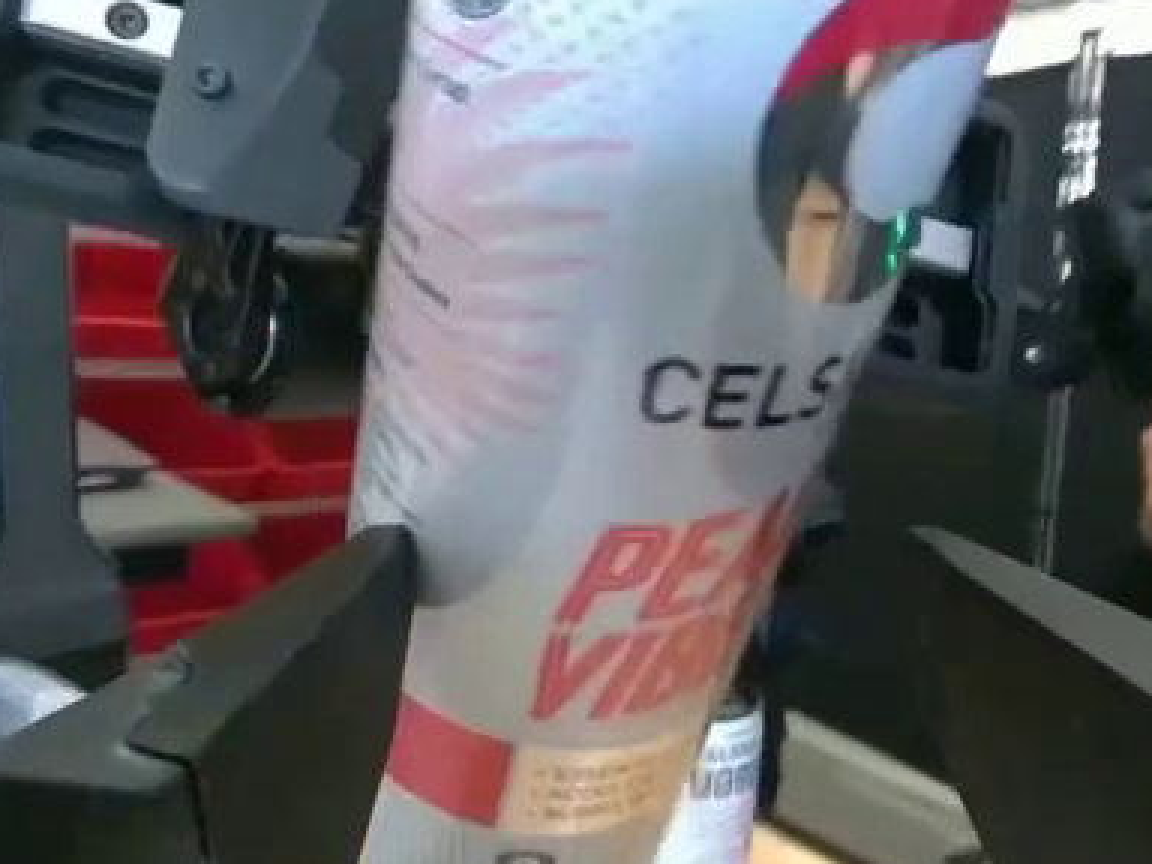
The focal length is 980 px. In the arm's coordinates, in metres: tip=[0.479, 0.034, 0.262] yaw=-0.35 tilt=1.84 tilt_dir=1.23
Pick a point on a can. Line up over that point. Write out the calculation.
Can: at (703, 22)
Spot straight below the gripper: (656, 649)
Gap right in the image: about 0.000 m
Gap up in the image: about -0.027 m, after correcting for the viewing angle (in raw pixels, the point is above the landing spot)
Image right, in the arm's axes = (cos(yaw), sin(yaw)) = (cos(-0.35), sin(-0.35)) = (0.939, -0.343)
Image up, in the arm's axes = (-sin(yaw), cos(yaw)) = (0.343, 0.939)
Move = gap right * image right + gap up * image up = 0.000 * (0.939, -0.343) + (-0.027) * (0.343, 0.939) = (-0.009, -0.025) m
New position = tip + move = (0.479, 0.034) + (-0.009, -0.025) = (0.470, 0.009) m
Distance to move = sqrt((-0.009)^2 + (-0.025)^2) = 0.027 m
Already lined up (within 0.02 m)? 0.027 >= 0.02, so no
